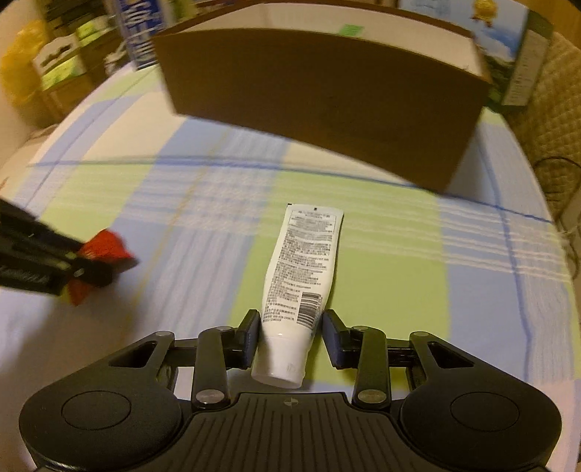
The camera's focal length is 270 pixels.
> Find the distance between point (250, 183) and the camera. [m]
0.240m.
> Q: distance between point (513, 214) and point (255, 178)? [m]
0.257m.
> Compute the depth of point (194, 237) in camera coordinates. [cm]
21.0cm.
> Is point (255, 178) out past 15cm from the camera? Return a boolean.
True
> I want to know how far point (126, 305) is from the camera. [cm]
17.7cm.
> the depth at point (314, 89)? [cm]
20.7cm.
